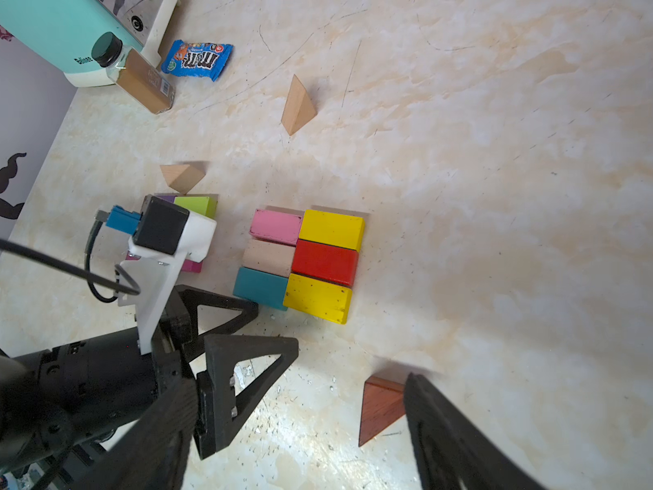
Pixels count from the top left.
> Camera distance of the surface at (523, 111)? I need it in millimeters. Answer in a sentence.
Measured from the camera, the surface at (523, 111) is 265 millimeters away.
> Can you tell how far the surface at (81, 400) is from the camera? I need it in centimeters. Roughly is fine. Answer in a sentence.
From the viewpoint of this photo, the surface at (81, 400) is 15 centimeters away.
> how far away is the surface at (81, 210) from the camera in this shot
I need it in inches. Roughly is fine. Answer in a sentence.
In this image, the depth of the surface at (81, 210) is roughly 17 inches.
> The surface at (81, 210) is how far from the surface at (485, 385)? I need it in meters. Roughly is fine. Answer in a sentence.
In the real scene, the surface at (485, 385) and the surface at (81, 210) are separated by 0.60 meters, point to point.
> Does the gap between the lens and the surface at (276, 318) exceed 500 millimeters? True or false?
False.
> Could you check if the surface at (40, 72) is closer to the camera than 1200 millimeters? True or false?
True.
